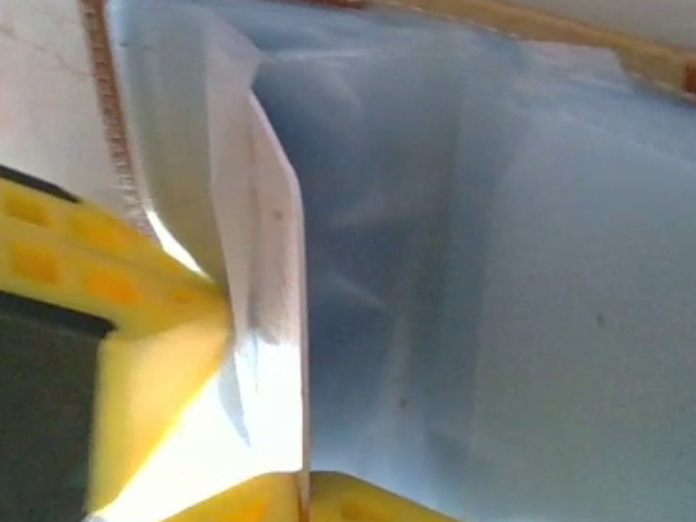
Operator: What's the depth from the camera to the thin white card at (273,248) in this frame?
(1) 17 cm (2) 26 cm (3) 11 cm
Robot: (3) 11 cm
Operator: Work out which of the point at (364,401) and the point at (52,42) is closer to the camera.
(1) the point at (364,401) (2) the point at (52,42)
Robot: (1) the point at (364,401)
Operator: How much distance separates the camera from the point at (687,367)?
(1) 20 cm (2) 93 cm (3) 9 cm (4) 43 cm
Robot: (3) 9 cm
